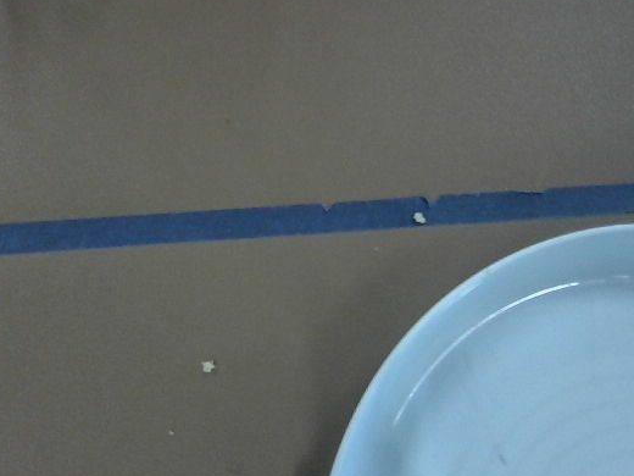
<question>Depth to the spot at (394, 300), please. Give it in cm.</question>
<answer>18.8 centimetres</answer>
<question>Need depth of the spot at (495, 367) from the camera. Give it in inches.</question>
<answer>6.8 inches</answer>
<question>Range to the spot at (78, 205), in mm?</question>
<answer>189 millimetres</answer>
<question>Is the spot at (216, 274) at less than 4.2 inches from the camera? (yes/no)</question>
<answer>No</answer>
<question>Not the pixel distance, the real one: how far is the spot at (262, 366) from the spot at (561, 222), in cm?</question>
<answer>11.1 centimetres</answer>
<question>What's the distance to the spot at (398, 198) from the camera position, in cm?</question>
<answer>19.3 centimetres</answer>
